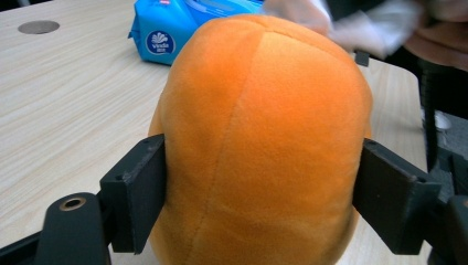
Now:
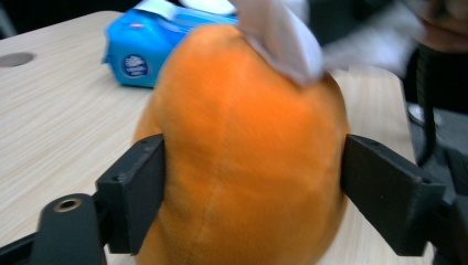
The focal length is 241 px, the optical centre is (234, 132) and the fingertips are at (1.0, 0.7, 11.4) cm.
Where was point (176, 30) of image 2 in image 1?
[203, 10]
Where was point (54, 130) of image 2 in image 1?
[81, 99]
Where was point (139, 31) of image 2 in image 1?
[167, 8]
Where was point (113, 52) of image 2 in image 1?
[138, 27]
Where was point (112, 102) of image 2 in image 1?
[135, 76]
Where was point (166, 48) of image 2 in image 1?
[191, 27]
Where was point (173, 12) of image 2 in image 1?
out of view
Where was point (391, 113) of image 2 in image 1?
[406, 112]
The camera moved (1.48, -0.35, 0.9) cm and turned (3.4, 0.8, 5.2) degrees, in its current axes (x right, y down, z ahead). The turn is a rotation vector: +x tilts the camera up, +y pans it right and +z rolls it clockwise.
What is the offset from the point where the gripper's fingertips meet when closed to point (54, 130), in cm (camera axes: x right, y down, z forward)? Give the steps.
Match in image 1: (81, 99)
Lens distortion: small
Corrected for the turn = (81, 99) rotated by (-3.4, -0.8, -5.2) degrees = (75, 127)
Disparity in x = 75 − 54 = 21 px
Pixels from centre = 75 − 234 = -159 px
Depth = (focal length × move right − pixels from centre × move ahead) ÷ disparity = (241 × 1.48 − (-159) × 0.9) ÷ 21 = (356.68 − (-143.1)) ÷ 21 = 499.78 ÷ 21 = 23.8 cm
Right of the camera ≈ -18.0 cm
Down from the camera ≈ -0.2 cm
Offset = (right, down, depth) − fingertips = (-18.0, -0.2, 23.8) − (1.0, 0.7, 11.4) = (-19.0, -0.9, 12.4) cm
If I closed now, would that point be between the fingertips? no
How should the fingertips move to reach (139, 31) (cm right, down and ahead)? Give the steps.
Match in image 1: (167, 8)
Lens distortion: small
Corrected for the turn = (167, 8) rotated by (-3.4, -0.8, -5.2) degrees = (155, 32)
Disparity in x = 155 − 139 = 16 px
Pixels from centre = 155 − 234 = -79 px
Depth = (focal length × move right − pixels from centre × move ahead) ÷ disparity = (241 × 1.48 − (-79) × 0.9) ÷ 16 = (356.68 − (-71.1)) ÷ 16 = 427.78 ÷ 16 = 26.7 cm
Right of the camera ≈ -10.6 cm
Down from the camera ≈ -11.4 cm
Offset = (right, down, depth) − fingertips = (-10.6, -11.4, 26.7) − (1.0, 0.7, 11.4) = (-11.6, -12.1, 15.3) cm
If I closed now, would that point be between the fingertips? no
